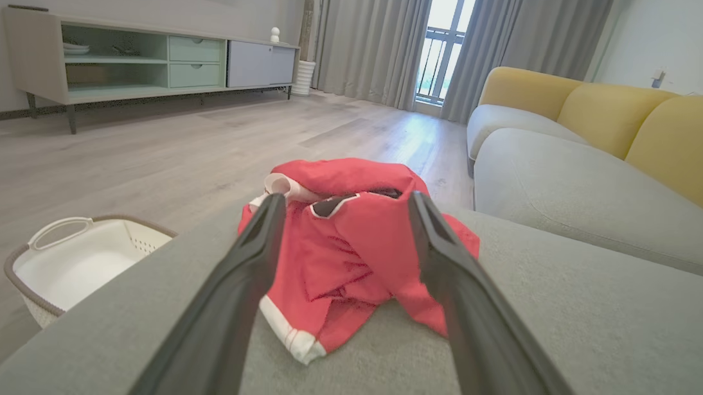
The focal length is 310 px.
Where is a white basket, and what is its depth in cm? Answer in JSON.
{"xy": [60, 268], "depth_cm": 57.9}
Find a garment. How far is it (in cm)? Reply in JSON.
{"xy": [349, 262], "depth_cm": 25.9}
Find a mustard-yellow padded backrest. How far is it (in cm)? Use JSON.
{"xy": [694, 143], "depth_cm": 100.9}
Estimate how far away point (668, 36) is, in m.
1.829
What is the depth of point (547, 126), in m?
1.796
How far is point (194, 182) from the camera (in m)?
1.206
